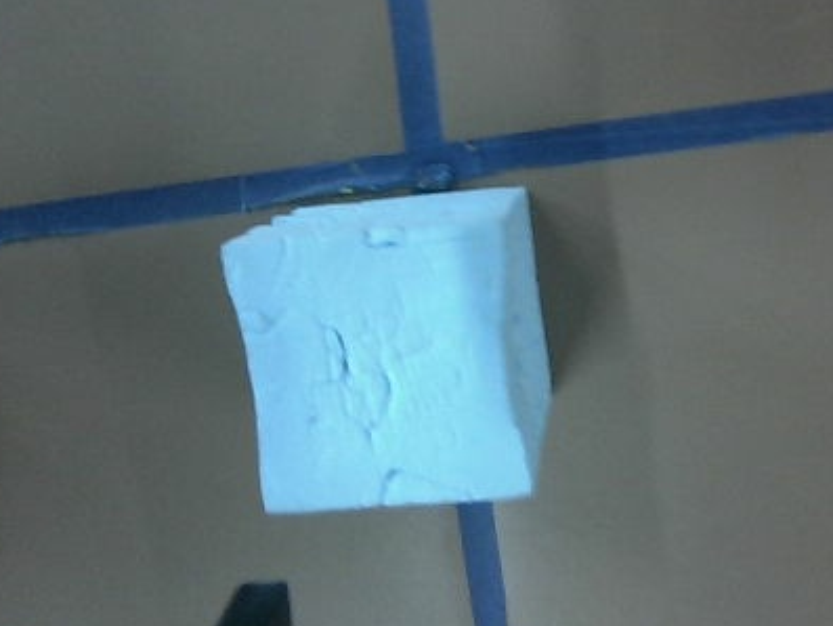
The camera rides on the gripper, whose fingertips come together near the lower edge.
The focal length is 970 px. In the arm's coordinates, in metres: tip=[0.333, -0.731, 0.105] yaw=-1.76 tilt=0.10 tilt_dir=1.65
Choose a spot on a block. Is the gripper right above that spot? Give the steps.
Block: pixel (391, 316)
Where the gripper would land: (594, 421)
Offset right in the picture ~ -0.039 m
Offset up in the picture ~ 0.041 m
Picture right, in the arm's axes = (cos(yaw), sin(yaw)) = (cos(-1.76), sin(-1.76)) = (-0.188, -0.982)
Picture up, in the arm's axes = (-sin(yaw), cos(yaw)) = (0.982, -0.188)
Move = offset right * picture right + offset up * picture up = -0.039 * (-0.188, -0.982) + 0.041 * (0.982, -0.188) = (0.048, 0.031) m
Goal = tip + move = (0.333, -0.731) + (0.048, 0.031) = (0.381, -0.700) m
Distance to move = sqrt(0.048**2 + 0.031**2) = 0.057 m
Lined up (within 0.02 m)? 0.057 >= 0.02, so no
